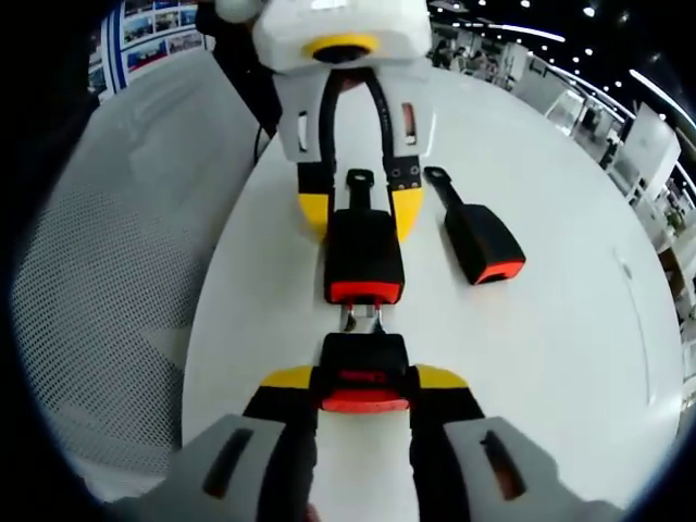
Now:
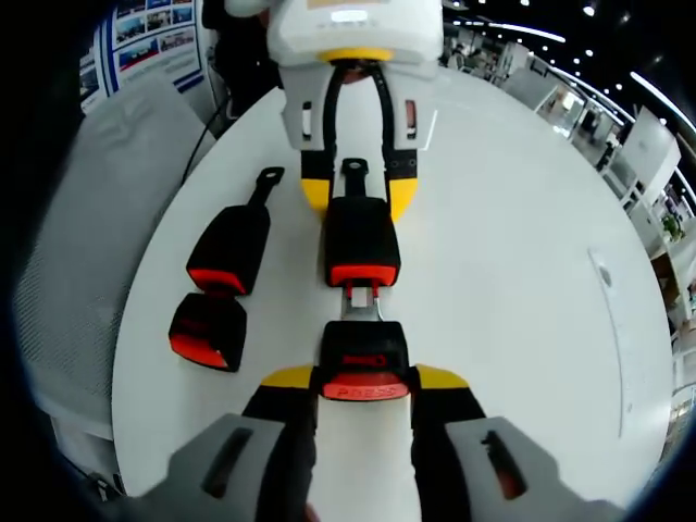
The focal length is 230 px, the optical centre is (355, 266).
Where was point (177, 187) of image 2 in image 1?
[236, 185]
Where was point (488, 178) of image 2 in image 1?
[537, 190]
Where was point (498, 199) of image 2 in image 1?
[549, 209]
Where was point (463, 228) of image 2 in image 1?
[535, 236]
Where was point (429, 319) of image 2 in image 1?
[532, 311]
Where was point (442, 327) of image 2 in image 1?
[540, 317]
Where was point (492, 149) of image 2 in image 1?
[530, 160]
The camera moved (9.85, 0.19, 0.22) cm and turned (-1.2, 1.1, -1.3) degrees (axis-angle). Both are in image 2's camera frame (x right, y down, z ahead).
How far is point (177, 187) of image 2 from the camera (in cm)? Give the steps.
In image 1: (236, 185)
Lens distortion: too large to triangulate
Depth: about 23.3 cm
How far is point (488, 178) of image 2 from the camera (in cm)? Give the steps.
In image 1: (537, 190)
Lens distortion: too large to triangulate
Depth: about 25.9 cm
